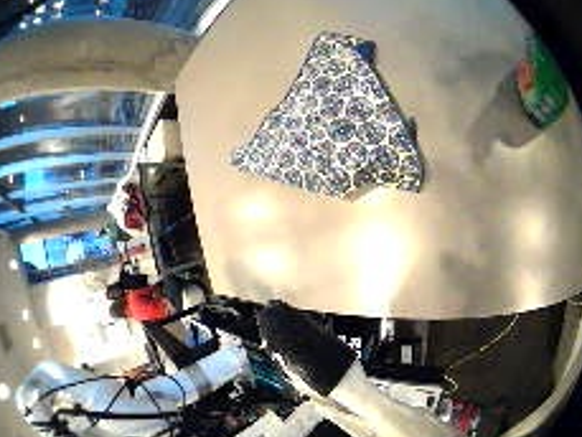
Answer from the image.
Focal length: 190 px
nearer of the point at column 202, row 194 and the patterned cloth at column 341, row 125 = patterned cloth at column 341, row 125
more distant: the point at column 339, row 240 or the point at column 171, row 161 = point at column 171, row 161
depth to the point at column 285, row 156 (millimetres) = 352
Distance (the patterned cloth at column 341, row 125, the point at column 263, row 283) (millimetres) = 385
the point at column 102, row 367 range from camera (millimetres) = 2621
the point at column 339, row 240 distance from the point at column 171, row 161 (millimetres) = 2128
